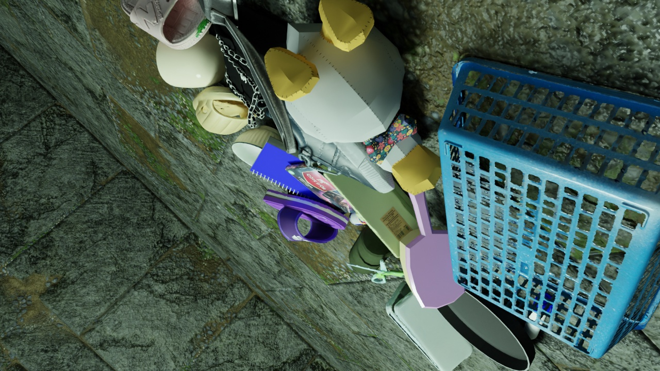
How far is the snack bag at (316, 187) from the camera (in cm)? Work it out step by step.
Opposite edges: (294, 164), (353, 212)
Actual size parallel to the image plane ≈ 13.6 cm
Size in pixels = √((353 - 294)² + (212 - 164)²) = 76 px
Focal length ≈ 470 px
Distance from the camera = focal length × actual size / size in pixels = 470 × 13.6 / 76 = 84.1 cm
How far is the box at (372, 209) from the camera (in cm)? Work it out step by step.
Opposite edges: (324, 174), (399, 257)
Actual size parallel to the image plane ≈ 18.7 cm
Size in pixels = √((399 - 324)² + (257 - 174)²) = 112 px
Distance from the camera = focal length × actual size / size in pixels = 470 × 18.7 / 112 = 78.5 cm
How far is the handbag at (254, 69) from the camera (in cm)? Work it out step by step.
Opposite edges: (219, 0), (279, 130)
Actual size parallel to the image plane ≈ 21.8 cm
Size in pixels = √((279 - 219)² + (130 - 0)²) = 143 px
Distance from the camera = focal length × actual size / size in pixels = 470 × 21.8 / 143 = 71.7 cm
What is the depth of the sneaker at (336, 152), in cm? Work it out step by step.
Opposite edges: (292, 128), (393, 179)
Actual size parallel to the image plane ≈ 16.4 cm
Size in pixels = √((393 - 292)² + (179 - 128)²) = 113 px
Distance from the camera = focal length × actual size / size in pixels = 470 × 16.4 / 113 = 68.2 cm
